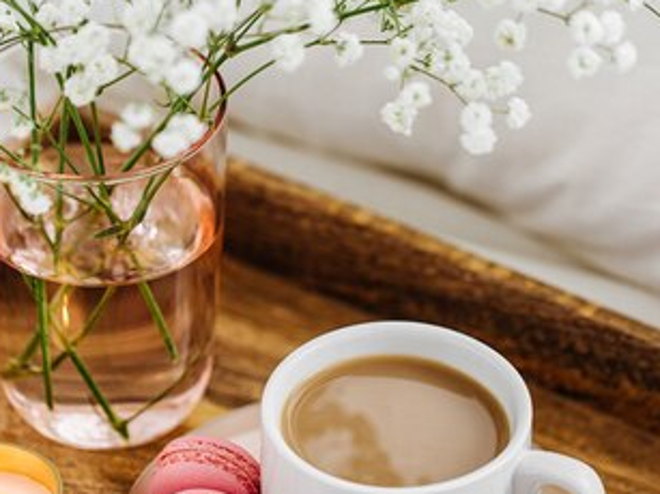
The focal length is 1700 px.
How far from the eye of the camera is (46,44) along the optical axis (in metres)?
0.67

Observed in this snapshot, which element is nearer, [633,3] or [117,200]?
[633,3]

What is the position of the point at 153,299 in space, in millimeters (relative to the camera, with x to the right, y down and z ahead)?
(-82, 24, 790)

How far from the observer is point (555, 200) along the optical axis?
3.09 feet

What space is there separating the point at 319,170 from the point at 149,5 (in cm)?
46

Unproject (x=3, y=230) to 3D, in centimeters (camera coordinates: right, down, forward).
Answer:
(-15, -1, 80)

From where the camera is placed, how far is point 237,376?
90 centimetres

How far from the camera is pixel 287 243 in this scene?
964mm

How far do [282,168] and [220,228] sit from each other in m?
0.22

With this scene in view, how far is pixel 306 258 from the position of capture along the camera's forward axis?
0.96 meters

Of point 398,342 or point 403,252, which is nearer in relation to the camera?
point 398,342

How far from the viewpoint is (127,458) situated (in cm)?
83

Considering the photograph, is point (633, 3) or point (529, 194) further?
point (529, 194)

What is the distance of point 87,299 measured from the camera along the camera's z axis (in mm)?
785

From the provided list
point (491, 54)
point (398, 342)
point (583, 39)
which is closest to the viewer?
point (583, 39)

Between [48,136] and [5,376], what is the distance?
13 cm

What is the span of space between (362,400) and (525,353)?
0.20m

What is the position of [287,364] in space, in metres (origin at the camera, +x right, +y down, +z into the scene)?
(-0.02, 0.05, 0.72)

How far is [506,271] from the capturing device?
89cm

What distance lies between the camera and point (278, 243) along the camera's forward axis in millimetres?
968

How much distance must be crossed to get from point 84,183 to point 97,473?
0.57ft

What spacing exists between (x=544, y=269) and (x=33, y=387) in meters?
0.31

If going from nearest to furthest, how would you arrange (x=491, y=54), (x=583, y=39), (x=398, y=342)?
(x=583, y=39) < (x=398, y=342) < (x=491, y=54)
